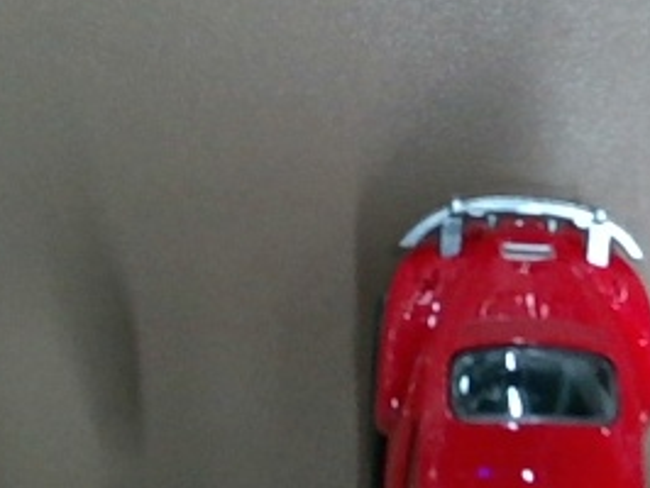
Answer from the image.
range to the spot at (641, 357) (millimeters) ... 141
range to the spot at (142, 230) (millimeters) ... 165
range to the spot at (553, 359) (millimeters) ... 132
